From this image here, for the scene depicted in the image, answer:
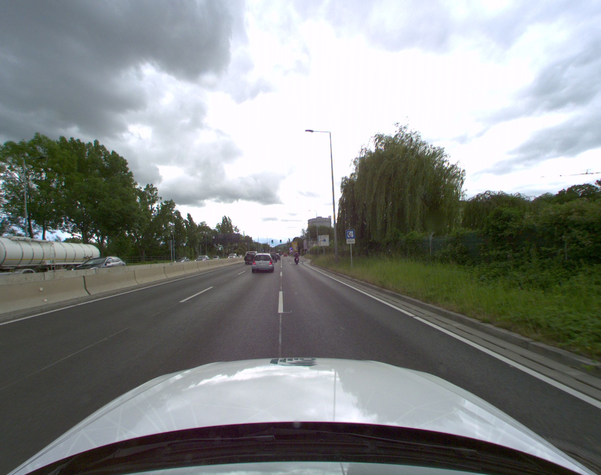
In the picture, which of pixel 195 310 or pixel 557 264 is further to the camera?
pixel 557 264

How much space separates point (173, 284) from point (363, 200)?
54.8ft

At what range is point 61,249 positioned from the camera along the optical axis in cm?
2320

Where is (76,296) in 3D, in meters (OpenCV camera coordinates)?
(-7.80, 2.03, 9.32)

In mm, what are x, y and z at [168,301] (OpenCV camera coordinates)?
(-4488, 2122, 9193)

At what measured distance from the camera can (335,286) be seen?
12.7m

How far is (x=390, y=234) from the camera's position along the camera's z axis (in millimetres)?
22887

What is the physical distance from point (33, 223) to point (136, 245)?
1497 inches

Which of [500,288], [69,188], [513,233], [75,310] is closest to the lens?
[500,288]

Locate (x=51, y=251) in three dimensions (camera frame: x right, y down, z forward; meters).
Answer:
(-20.38, 1.15, 22.04)

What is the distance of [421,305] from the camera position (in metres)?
7.60

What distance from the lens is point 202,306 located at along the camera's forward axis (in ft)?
27.2

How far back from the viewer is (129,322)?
6.21 m

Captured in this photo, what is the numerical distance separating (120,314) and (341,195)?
80.8 ft

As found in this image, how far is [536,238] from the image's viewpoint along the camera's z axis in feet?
31.6

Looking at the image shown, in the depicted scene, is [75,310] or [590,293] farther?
[75,310]

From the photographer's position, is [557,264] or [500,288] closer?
[500,288]

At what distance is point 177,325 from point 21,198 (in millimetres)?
40562

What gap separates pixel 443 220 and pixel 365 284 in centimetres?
1559

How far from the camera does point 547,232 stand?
29.9ft

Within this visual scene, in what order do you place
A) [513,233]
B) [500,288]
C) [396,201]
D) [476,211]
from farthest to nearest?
1. [396,201]
2. [476,211]
3. [513,233]
4. [500,288]

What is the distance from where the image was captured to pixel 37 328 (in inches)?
224

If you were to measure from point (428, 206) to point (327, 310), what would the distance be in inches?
863
